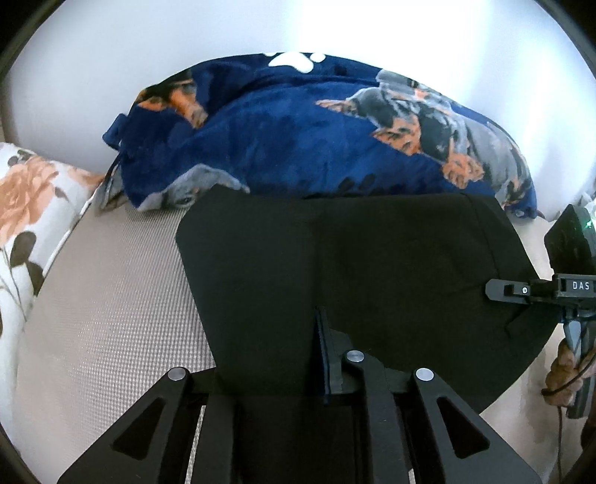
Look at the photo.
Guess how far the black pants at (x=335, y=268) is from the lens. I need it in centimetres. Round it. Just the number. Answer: 15
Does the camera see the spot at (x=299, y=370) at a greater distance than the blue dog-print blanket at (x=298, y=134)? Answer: Nope.
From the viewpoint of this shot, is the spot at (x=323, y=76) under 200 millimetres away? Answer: Nope.
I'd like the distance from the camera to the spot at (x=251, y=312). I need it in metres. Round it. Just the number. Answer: 0.11
